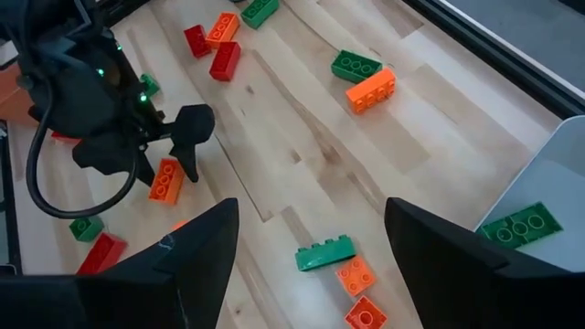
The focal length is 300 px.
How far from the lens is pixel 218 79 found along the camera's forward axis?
19.19 inches

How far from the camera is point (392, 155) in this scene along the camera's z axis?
375 mm

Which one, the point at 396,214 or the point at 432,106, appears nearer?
the point at 396,214

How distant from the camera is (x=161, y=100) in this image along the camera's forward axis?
1.693 feet

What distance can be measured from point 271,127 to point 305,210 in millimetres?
135

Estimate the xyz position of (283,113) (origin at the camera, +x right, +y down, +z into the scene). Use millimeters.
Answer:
(-11, -71, 440)

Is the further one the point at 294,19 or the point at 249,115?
the point at 294,19

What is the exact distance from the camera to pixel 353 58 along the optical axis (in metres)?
0.425

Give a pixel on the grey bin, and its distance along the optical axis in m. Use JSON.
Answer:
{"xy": [548, 206], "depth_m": 0.308}

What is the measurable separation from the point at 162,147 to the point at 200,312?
44.9 cm

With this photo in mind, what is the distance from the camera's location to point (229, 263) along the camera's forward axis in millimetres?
92

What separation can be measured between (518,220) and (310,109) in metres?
0.277

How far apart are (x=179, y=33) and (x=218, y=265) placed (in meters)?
0.597

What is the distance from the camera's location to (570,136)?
280 mm

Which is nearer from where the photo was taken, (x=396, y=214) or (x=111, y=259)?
(x=396, y=214)

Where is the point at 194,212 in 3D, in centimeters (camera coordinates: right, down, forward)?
(-13.6, 7.1, 41.6)

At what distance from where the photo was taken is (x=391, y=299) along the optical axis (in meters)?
0.316

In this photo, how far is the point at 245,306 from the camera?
1.152ft
